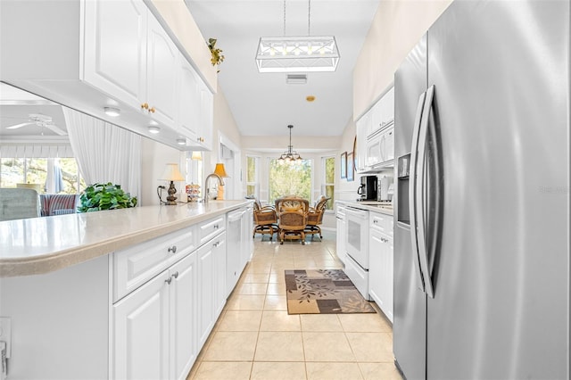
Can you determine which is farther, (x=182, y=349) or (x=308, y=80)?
(x=308, y=80)

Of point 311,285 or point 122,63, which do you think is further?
point 311,285

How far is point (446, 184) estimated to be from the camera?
106 cm

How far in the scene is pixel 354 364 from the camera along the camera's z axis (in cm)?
176

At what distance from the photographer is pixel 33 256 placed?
1.98ft

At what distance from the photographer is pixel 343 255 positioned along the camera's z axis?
3.98 m

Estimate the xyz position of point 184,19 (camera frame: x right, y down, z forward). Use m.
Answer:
(-0.78, -1.32, 2.18)

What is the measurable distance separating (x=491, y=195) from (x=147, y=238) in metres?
1.14

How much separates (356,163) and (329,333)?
2903 mm

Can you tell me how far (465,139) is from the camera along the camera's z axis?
961 mm

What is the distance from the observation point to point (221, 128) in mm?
5316

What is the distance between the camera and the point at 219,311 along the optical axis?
7.34 ft

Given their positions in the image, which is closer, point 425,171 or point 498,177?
point 498,177

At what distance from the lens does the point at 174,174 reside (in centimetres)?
268

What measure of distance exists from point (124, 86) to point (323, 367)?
195 cm

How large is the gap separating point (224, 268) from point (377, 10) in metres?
3.38

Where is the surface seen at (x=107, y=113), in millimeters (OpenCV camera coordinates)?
(-1041, -446, 1651)

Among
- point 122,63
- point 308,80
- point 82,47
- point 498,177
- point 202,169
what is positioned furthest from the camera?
point 308,80

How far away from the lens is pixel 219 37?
3924mm

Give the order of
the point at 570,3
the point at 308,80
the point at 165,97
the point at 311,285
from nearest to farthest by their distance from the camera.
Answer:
the point at 570,3 < the point at 165,97 < the point at 311,285 < the point at 308,80

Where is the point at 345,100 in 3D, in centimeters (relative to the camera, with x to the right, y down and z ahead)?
(124, -185, 582)

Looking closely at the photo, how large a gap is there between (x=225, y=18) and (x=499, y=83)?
3.55 metres

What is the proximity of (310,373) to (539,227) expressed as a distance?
1479mm
